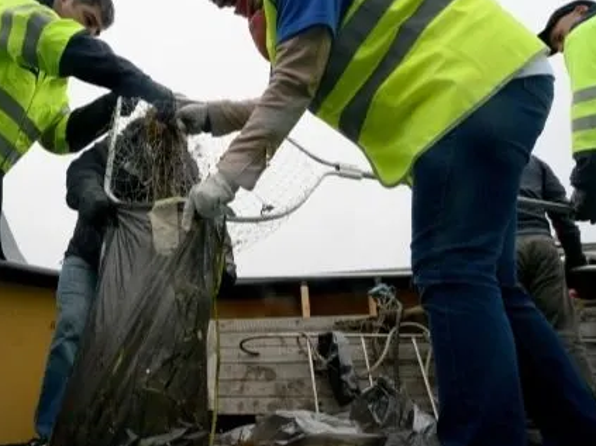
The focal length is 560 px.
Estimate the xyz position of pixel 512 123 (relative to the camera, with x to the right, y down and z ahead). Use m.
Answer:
(0.45, -0.21, 1.27)

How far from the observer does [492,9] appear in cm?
134

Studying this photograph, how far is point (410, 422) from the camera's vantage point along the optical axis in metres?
1.73

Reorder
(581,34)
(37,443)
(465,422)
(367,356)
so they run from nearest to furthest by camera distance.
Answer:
(465,422)
(581,34)
(37,443)
(367,356)

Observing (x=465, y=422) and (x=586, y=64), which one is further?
(x=586, y=64)

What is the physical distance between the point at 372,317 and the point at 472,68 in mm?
2470

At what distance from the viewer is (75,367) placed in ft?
4.44

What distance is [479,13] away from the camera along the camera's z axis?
4.34ft

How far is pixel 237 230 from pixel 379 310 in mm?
1785

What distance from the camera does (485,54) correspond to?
127 cm

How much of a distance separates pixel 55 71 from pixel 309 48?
83 cm

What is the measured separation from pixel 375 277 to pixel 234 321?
129 cm

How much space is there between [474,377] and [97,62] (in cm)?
127

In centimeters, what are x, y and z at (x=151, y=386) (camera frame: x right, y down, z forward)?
(-35, 39, 131)

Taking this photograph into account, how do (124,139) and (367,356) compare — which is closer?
(124,139)

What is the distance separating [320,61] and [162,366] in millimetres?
800

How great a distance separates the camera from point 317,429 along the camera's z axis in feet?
5.03

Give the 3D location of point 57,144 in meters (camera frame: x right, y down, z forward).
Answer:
(-0.96, -0.31, 2.13)

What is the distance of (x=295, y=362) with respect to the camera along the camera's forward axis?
10.7 ft

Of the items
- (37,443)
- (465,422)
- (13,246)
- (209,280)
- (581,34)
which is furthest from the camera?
(13,246)

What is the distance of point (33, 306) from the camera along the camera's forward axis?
3.20 metres

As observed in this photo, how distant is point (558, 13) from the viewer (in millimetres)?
2271

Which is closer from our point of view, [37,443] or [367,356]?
[37,443]
